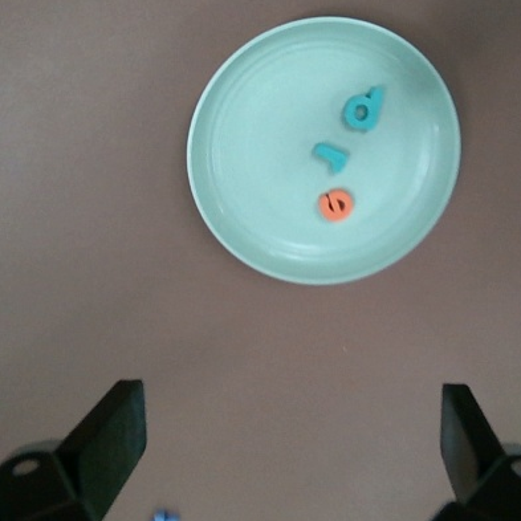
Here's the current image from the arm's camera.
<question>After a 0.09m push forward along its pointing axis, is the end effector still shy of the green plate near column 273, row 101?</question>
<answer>Yes.</answer>
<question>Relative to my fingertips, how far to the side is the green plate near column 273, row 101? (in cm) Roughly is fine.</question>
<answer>left 3</answer>
